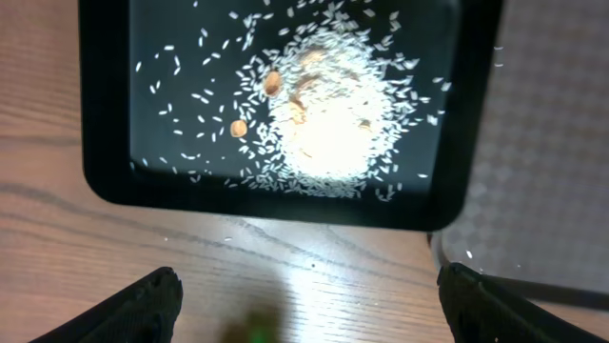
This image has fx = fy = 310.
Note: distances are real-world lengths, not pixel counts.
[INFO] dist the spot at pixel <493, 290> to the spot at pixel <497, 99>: 22.5 centimetres
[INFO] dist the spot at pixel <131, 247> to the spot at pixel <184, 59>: 16.5 centimetres
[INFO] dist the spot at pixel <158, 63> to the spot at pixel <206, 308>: 21.3 centimetres
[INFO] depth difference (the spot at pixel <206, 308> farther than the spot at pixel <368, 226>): 4.3 centimetres
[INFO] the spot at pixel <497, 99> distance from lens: 24.7 centimetres
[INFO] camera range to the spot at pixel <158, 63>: 23.5 centimetres
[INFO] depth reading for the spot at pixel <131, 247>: 26.6 centimetres
